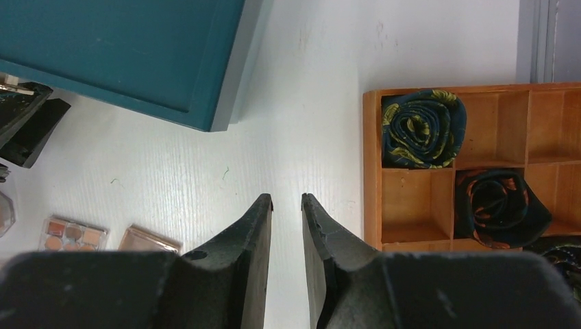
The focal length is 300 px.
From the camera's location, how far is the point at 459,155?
36.6 cm

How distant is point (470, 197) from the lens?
0.313 meters

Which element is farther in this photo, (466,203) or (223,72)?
(466,203)

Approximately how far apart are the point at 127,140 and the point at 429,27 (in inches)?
15.12

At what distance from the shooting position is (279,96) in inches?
13.88

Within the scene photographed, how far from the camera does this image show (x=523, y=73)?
36.5 centimetres

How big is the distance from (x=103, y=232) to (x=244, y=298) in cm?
37.6

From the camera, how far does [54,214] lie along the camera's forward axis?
0.358 meters

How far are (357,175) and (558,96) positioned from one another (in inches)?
10.41

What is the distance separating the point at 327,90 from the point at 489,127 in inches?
8.19

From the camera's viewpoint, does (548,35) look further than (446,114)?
Yes

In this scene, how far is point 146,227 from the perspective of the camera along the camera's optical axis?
0.366 meters

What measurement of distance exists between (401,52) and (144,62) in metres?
0.289

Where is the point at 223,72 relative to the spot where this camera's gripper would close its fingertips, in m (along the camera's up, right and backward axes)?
(0.075, -0.040, -0.037)

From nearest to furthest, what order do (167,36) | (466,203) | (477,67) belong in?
1. (167,36)
2. (466,203)
3. (477,67)

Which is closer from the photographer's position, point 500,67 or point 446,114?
point 446,114

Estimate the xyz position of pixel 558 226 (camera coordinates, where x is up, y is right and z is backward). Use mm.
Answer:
(-74, 328, -359)

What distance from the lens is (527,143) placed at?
0.325m

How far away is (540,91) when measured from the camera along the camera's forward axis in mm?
341

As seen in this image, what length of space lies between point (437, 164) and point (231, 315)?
1.006ft

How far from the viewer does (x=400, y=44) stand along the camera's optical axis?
35.1 cm

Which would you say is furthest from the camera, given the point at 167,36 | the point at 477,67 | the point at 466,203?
the point at 477,67

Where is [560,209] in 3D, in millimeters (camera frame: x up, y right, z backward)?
(-56, 345, -374)

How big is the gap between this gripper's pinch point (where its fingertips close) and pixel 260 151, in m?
0.216

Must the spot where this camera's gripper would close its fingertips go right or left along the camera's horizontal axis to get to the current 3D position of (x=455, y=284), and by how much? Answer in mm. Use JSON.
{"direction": "right", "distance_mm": 20}

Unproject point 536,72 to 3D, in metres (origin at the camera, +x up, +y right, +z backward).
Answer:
(0.116, 0.308, -0.366)

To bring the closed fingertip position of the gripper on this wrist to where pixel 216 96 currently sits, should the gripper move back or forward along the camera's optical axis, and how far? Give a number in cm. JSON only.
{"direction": "forward", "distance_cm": 3.9}
